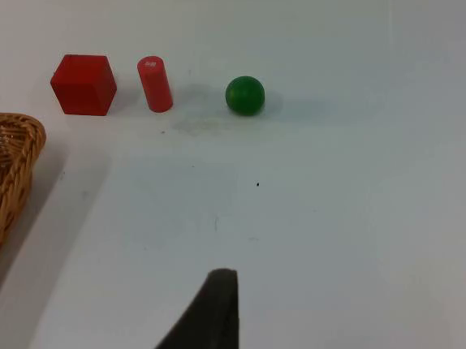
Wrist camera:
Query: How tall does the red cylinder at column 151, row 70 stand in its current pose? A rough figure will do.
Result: Its top is 62 millimetres up.
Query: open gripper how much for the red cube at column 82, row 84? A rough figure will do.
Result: 73 millimetres
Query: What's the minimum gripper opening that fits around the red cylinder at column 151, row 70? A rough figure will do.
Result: Looks like 28 millimetres.
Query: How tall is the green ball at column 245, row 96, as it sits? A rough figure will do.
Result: It's 39 millimetres tall.
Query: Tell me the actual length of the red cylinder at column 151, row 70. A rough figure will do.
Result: About 64 millimetres.
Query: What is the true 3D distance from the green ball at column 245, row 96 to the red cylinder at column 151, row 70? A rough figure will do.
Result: Straight line: 104 millimetres.
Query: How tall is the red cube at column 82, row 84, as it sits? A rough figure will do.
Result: I'd say 51 millimetres.
